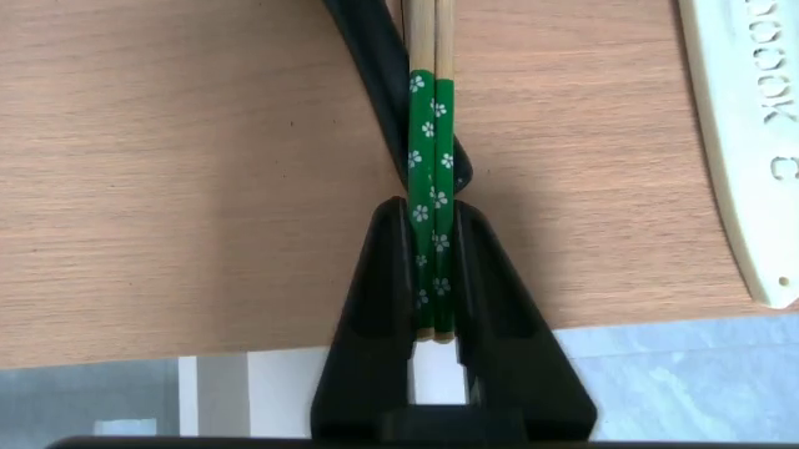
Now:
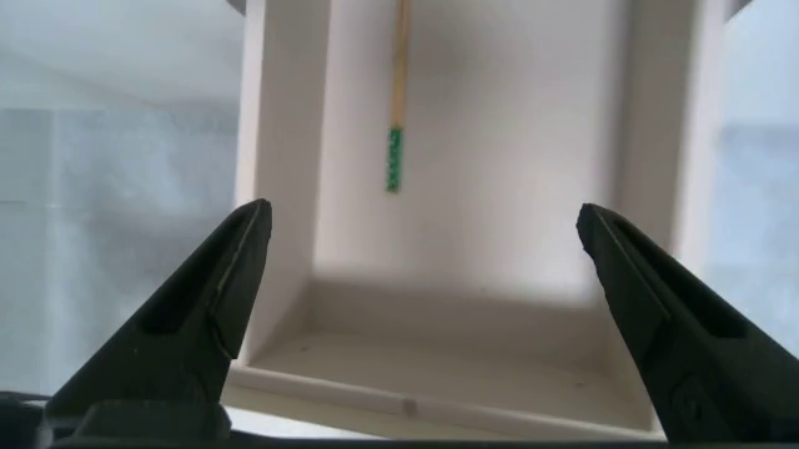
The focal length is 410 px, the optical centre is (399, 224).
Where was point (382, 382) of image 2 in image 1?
out of view
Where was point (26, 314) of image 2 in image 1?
out of view
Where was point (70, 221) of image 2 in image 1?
out of view
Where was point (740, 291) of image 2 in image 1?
[610, 379]
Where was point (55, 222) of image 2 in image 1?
out of view
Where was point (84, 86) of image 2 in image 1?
out of view
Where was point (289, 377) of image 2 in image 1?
out of view
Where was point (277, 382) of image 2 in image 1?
out of view
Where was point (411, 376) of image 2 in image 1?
out of view
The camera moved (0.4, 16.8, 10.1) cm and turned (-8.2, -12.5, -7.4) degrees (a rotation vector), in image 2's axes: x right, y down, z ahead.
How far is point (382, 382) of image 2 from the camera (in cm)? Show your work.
In image 1: out of view, so can't triangulate
Depth by eye: about 33.4 cm
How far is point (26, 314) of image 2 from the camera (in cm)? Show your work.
In image 1: out of view, so can't triangulate
Depth by eye: about 97.1 cm
